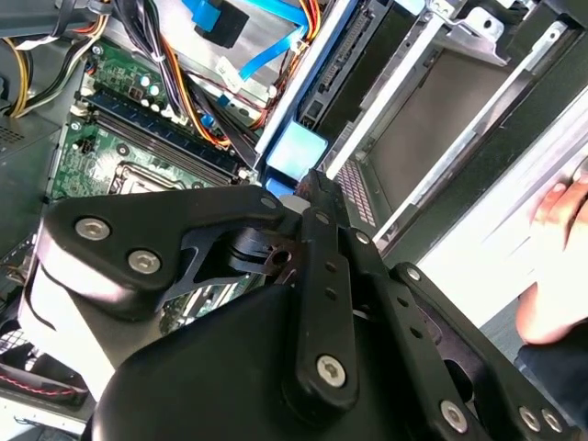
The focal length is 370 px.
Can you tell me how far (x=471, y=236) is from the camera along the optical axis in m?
0.396

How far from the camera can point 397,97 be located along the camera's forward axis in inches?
12.45

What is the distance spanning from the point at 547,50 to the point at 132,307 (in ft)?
0.587

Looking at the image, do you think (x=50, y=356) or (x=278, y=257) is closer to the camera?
(x=278, y=257)

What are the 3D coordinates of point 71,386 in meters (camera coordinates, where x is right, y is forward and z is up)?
(-0.177, 0.287, -0.134)

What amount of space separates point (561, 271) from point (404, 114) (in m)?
0.240

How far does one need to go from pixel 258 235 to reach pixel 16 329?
30.9 centimetres

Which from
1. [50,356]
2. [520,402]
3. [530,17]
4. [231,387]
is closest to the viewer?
[231,387]

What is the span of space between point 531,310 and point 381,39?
1.467ft

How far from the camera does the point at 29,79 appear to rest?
11.27 inches

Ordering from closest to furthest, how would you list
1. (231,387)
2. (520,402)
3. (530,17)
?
(231,387) < (520,402) < (530,17)

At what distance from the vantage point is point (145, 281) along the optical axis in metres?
0.070

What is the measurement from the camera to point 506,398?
86mm

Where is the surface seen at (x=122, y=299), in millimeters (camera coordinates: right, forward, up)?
(-33, 69, -16)

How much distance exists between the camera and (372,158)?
1.069 ft

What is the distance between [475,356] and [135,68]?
313mm

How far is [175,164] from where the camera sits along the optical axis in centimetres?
33.4

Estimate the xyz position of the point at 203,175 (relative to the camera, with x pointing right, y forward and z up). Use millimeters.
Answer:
(-83, 339, 40)

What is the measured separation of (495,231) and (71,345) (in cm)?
41.5

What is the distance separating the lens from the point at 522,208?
1.236ft

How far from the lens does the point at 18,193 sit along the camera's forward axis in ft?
1.039

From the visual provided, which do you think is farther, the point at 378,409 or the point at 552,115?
the point at 552,115

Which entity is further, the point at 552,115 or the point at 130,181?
the point at 130,181
